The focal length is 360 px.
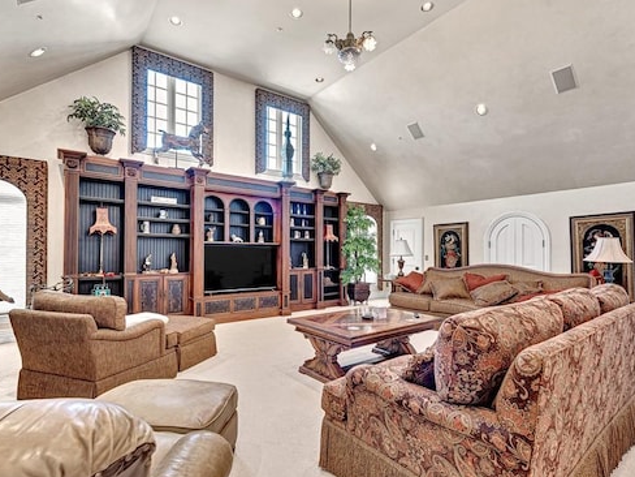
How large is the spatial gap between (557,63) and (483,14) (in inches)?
44.8

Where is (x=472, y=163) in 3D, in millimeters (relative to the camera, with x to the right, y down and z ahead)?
(2865, -1370, 6681)

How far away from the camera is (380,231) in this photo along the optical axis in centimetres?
910

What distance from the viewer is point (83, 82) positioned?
17.4ft

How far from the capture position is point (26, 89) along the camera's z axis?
4816 millimetres

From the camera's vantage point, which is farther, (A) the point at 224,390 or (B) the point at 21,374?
(B) the point at 21,374

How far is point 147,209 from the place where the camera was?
19.1 ft

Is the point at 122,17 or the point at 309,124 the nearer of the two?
the point at 122,17

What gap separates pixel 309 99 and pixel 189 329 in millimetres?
5765

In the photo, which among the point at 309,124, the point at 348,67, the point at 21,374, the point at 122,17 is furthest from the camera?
the point at 309,124

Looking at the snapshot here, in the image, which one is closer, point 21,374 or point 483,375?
point 483,375

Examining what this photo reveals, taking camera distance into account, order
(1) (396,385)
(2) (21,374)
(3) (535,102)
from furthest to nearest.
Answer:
(3) (535,102) > (2) (21,374) > (1) (396,385)

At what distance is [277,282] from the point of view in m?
6.76

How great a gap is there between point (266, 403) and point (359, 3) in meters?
4.73

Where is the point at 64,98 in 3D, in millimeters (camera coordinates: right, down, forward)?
(-3598, -1981, 5109)

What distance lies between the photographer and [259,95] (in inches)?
278

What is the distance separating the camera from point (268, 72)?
6518 mm

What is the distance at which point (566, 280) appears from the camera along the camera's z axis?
15.8ft

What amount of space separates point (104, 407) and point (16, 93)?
5.92 meters

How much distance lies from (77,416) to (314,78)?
22.9ft

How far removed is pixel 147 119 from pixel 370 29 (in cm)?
374

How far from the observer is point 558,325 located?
65.0 inches

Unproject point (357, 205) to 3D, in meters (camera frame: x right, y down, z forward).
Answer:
(0.95, -0.78, 8.62)
